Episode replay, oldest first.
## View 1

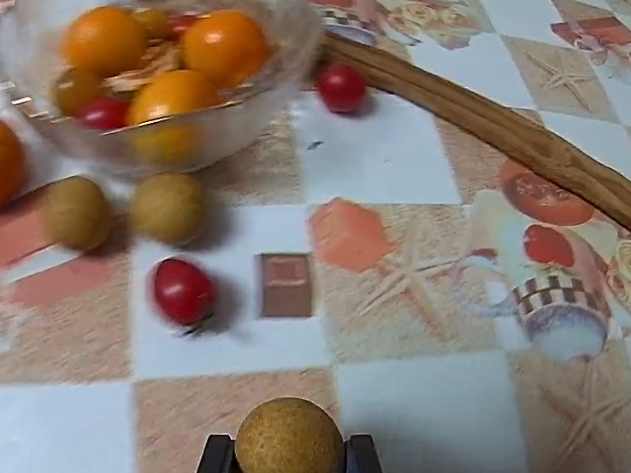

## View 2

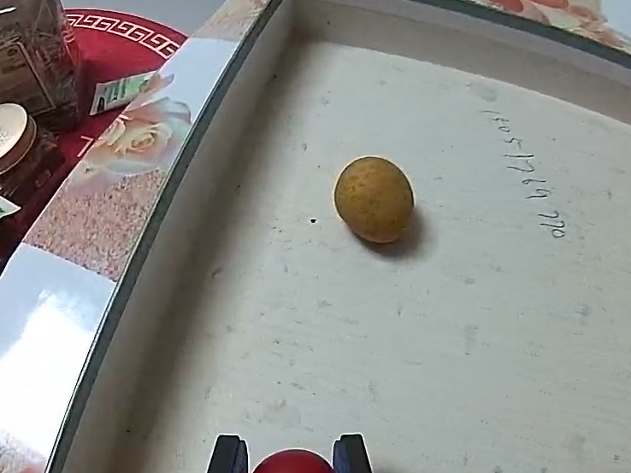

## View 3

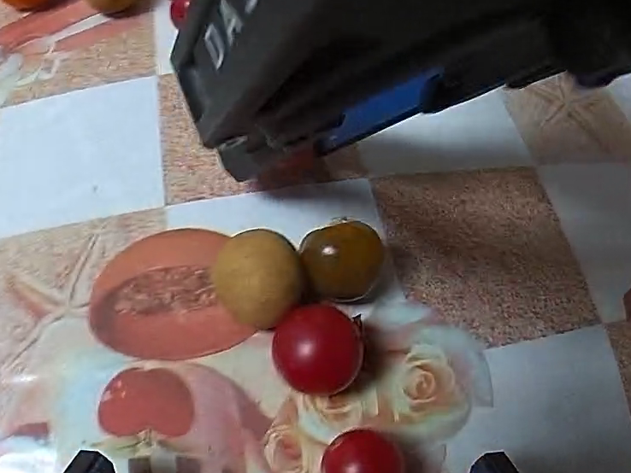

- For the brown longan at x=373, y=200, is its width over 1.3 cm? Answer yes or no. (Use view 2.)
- Yes
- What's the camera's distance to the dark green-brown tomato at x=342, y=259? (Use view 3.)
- 13.5 cm
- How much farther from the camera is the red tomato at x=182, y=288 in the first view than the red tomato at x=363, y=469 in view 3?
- 4.2 cm
